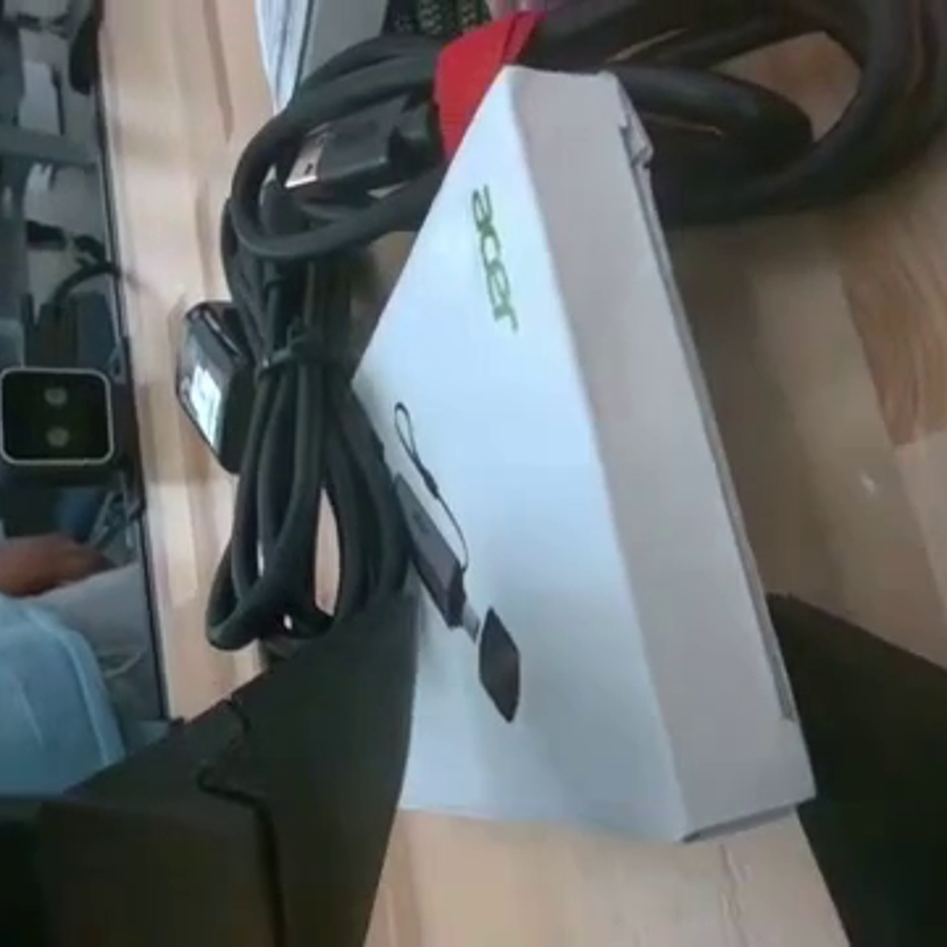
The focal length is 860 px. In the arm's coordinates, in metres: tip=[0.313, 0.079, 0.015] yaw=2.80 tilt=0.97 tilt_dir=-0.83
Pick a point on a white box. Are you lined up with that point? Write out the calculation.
White box: pixel (582, 451)
Spot straight below the gripper: (593, 626)
Gap right in the picture ≈ 0.016 m
Gap up in the picture ≈ 0.021 m
Picture right, in the arm's axes = (cos(yaw), sin(yaw)) = (cos(2.80), sin(2.80)) = (-0.942, 0.335)
Picture up, in the arm's axes = (-sin(yaw), cos(yaw)) = (-0.335, -0.942)
Move = gap right * picture right + gap up * picture up = 0.016 * (-0.942, 0.335) + 0.021 * (-0.335, -0.942) = (-0.022, -0.014) m
Target = tip + move = (0.313, 0.079) + (-0.022, -0.014) = (0.291, 0.065) m
Length of the move = sqrt((-0.022)^2 + (-0.014)^2) = 0.026 m
Lined up (within 0.02 m)? 0.026 >= 0.02, so no
